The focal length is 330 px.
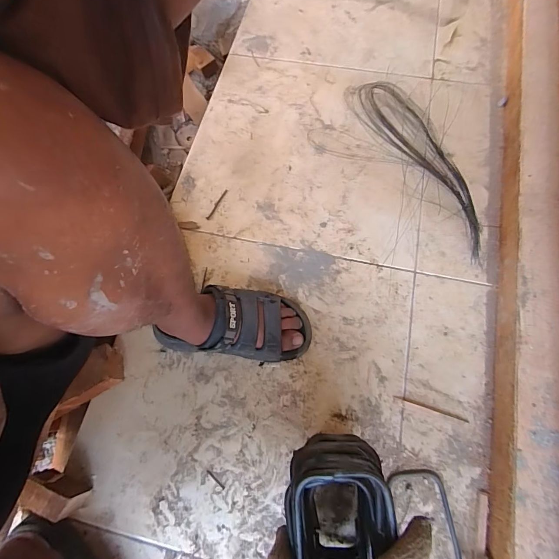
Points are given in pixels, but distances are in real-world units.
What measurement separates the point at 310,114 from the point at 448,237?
0.40 meters

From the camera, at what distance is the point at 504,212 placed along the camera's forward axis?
2.064ft

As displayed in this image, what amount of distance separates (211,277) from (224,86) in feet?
1.61

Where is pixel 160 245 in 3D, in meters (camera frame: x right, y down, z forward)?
(-0.087, -0.025, 0.242)

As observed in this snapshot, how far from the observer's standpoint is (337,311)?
58.7cm

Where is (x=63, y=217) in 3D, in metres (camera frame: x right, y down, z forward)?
(-0.101, -0.029, 0.154)

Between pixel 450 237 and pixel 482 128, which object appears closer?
pixel 450 237

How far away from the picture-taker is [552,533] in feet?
1.34

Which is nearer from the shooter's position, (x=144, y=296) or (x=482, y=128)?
(x=144, y=296)

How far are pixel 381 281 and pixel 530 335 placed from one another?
23.1 centimetres

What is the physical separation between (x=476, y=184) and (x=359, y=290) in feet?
1.08

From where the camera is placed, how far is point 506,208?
627mm

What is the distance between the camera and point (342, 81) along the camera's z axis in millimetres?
786

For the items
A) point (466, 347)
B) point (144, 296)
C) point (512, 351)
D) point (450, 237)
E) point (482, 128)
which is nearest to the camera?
point (144, 296)

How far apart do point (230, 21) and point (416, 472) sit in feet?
4.07

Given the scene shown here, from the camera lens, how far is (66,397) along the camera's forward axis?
51.4 centimetres

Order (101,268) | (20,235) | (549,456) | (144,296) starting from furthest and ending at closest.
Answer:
(549,456), (144,296), (101,268), (20,235)

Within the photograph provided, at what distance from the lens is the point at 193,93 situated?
2.598 ft

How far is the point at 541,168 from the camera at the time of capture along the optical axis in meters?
0.59

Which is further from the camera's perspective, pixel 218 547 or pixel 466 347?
pixel 466 347

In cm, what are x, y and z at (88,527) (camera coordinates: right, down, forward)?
(-28.1, 36.3, 48.4)

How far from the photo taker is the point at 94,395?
21.23 inches

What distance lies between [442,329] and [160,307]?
0.47m
